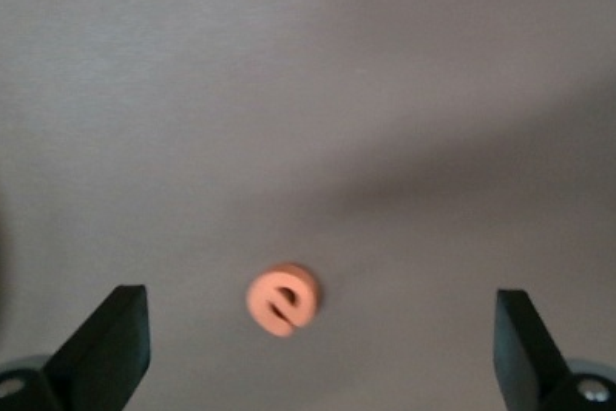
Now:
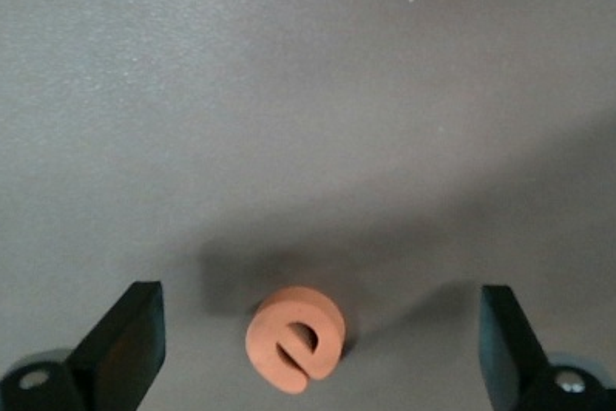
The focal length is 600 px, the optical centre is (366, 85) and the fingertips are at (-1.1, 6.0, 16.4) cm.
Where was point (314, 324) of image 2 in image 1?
[296, 289]
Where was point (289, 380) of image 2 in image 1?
[279, 328]
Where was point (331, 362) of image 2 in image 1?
[309, 316]
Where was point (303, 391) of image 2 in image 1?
[290, 335]
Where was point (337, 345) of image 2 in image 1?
[313, 304]
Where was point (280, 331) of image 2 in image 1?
[271, 293]
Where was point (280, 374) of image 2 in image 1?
[272, 323]
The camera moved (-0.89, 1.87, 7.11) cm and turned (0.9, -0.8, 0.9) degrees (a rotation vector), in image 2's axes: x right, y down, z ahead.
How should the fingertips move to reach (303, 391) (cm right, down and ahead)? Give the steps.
In image 1: (290, 335)
Lens distortion: small
Without the rotation = (290, 335) rotated by (-0.9, 0.8, -0.9) degrees = (302, 347)
Disparity in y = 347 - 391 = -44 px
Pixels from centre = 347 - 85 = 262 px
Depth = (focal length * move down - pixels from centre * move ahead) / disparity = (600 * 1.87 - 262 * 7.11) / (-44) = (1122 - 1862.82) / (-44) = -740.82 / (-44) = 16.8 cm
Right of the camera = (x - centre x) * depth / focal length = (303 - 366) * 16.8 / 600 = -1.8 cm
Down from the camera = (y - centre y) * depth / focal length = (391 - 85) * 16.8 / 600 = 8.6 cm
From the fingertips = (right, down, depth) - fingertips = (-1.8, 8.6, 16.8) - (-1.1, 6.0, 16.4) = (-0.7, 2.6, 0.4) cm
Would the fingertips close on that exact spot? no
